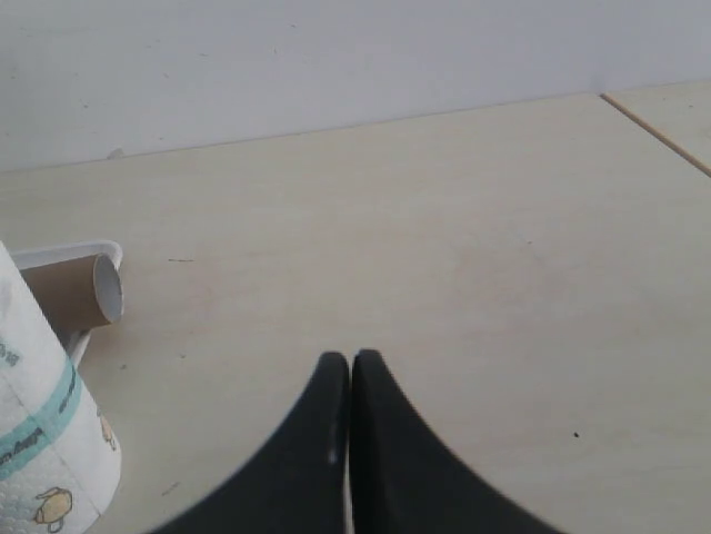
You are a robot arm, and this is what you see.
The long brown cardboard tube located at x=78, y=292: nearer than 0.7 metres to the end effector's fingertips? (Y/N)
Y
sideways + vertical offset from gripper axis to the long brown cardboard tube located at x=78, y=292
left 0.179 metres / down 0.085 metres
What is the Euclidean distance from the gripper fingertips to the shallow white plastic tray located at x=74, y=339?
0.341 metres
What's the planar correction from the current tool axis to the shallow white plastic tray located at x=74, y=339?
left 0.196 metres / down 0.130 metres
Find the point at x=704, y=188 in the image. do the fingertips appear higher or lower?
lower
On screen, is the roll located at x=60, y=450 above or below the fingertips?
below
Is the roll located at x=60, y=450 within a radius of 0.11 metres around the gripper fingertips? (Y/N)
N
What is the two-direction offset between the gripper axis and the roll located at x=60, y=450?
left 0.138 metres / down 0.111 metres
